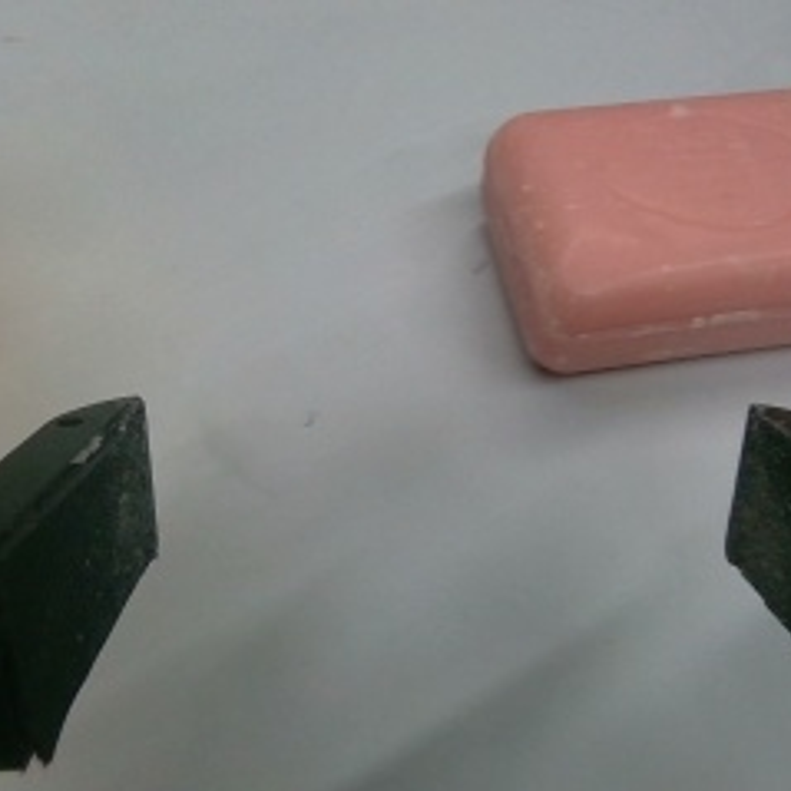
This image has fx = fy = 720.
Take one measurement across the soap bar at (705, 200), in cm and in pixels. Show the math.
Physical size: about 5.4 cm
Opposite edges: (692, 97), (726, 353)
Size in pixels = sqrt((726 - 692)^2 + (353 - 97)^2) = 258 px
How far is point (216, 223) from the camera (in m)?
0.17
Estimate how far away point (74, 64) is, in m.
0.20
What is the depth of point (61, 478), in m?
0.07
